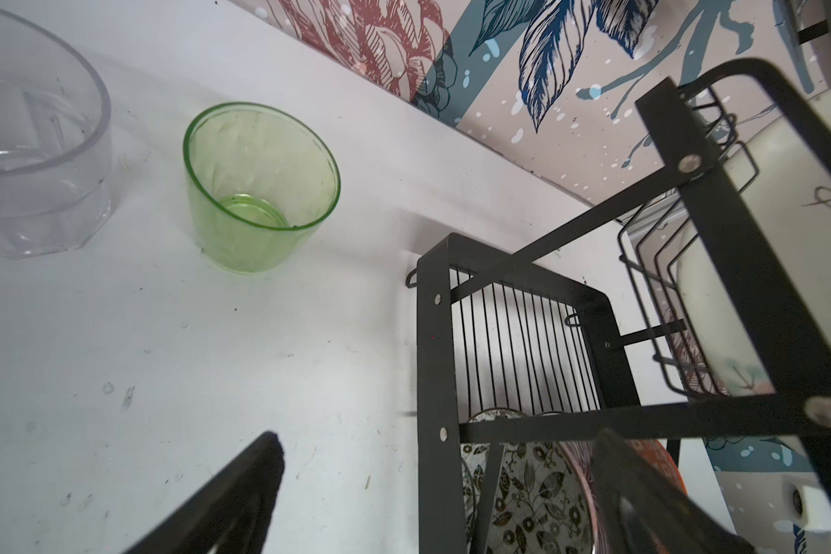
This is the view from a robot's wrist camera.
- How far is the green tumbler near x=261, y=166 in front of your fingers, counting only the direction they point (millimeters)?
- Approximately 184 mm
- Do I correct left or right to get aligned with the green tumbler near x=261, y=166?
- Left
